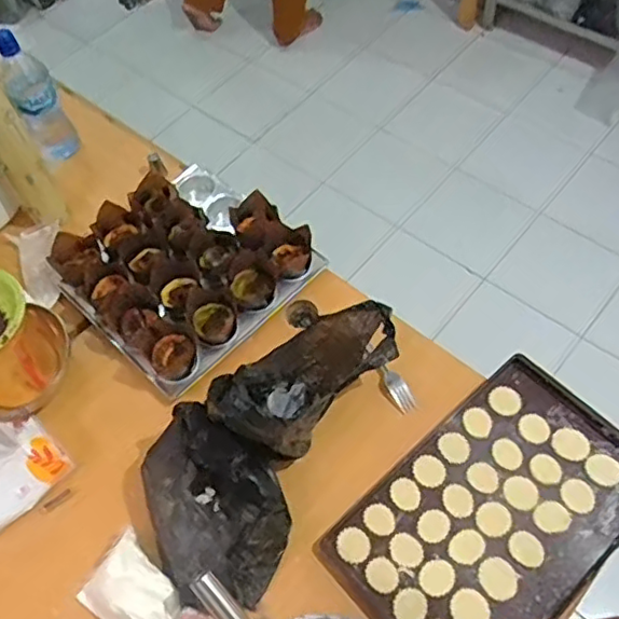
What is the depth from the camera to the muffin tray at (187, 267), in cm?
98.6
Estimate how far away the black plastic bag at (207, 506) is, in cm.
77.1
